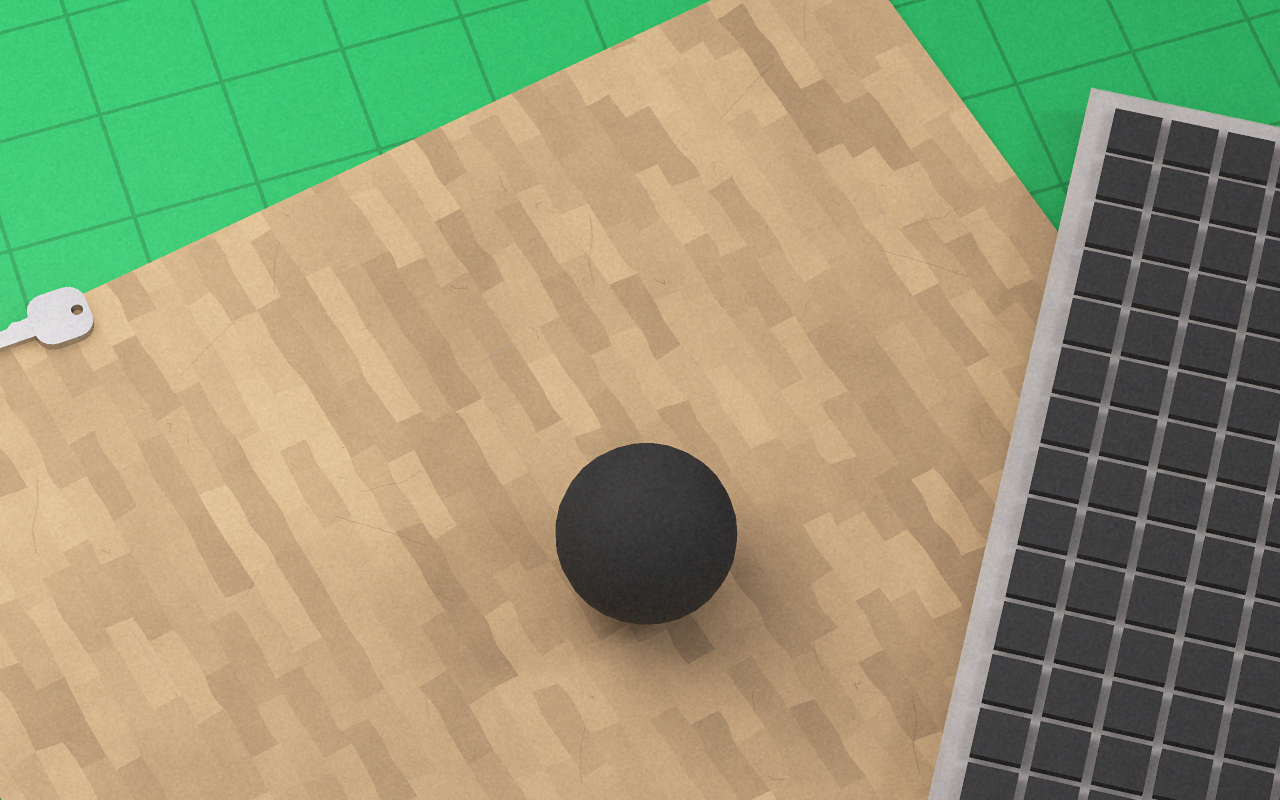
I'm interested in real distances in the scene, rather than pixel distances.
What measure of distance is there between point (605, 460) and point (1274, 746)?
0.22m

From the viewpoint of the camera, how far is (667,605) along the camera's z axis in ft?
4.52

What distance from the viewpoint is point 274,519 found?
56.15 inches

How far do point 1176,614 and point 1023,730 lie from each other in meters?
0.06

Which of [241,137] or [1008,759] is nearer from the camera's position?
[1008,759]

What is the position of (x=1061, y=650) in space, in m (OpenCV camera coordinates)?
(0.131, 0.078, 1.389)

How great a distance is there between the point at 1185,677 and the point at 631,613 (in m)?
0.17

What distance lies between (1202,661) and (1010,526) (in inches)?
2.96

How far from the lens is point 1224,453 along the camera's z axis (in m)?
1.43

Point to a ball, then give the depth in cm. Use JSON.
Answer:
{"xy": [646, 533], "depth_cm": 136.5}

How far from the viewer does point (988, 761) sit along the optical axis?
4.505 feet

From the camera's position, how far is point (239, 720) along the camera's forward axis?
1391mm

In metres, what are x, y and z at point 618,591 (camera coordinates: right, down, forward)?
(-0.007, 0.059, 1.373)

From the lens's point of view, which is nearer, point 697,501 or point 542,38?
point 697,501

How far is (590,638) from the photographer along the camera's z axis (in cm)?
140.7

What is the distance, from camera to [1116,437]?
1427 millimetres

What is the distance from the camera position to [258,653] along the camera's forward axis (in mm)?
1402
